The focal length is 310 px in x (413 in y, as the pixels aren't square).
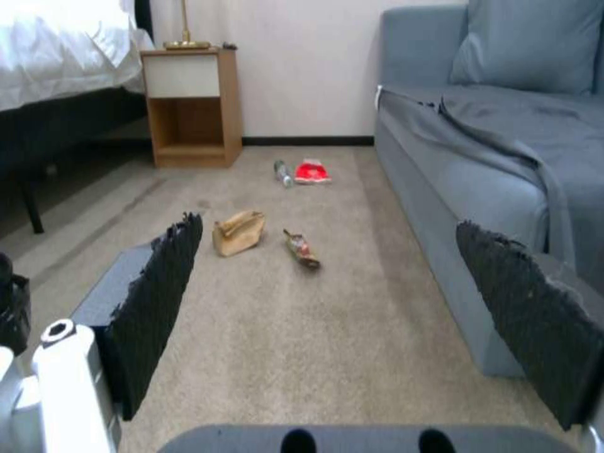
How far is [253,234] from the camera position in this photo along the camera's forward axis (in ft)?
3.17

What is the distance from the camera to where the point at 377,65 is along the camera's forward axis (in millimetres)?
1785

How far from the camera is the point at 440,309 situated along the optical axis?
72.9 cm

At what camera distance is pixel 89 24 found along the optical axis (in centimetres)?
119.7

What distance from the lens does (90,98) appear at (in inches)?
48.85

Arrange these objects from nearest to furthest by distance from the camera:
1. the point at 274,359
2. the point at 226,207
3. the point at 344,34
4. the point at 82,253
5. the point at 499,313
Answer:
the point at 499,313, the point at 274,359, the point at 82,253, the point at 226,207, the point at 344,34

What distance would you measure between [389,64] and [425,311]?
4.040 ft

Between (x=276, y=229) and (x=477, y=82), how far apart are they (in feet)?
3.52

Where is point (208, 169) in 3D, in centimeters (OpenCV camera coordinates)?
(-49.5, -23.2, 159.9)

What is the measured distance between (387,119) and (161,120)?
117.8cm

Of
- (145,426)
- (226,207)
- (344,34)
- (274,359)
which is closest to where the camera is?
(145,426)

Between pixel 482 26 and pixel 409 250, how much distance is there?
99.1 centimetres

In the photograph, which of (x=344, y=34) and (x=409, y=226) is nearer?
(x=409, y=226)

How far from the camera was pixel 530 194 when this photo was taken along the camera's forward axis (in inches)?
17.31

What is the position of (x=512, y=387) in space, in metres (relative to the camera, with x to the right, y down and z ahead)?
(0.387, 0.220, 0.558)

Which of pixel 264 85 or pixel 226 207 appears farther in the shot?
pixel 264 85

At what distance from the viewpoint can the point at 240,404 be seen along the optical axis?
535 millimetres

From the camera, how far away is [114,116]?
140.7 centimetres

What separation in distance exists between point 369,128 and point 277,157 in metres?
0.60

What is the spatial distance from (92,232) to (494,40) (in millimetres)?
1685

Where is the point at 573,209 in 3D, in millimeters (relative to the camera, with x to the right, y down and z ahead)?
(373, -20, 416)

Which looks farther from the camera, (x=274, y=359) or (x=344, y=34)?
(x=344, y=34)

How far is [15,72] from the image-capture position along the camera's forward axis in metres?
0.87
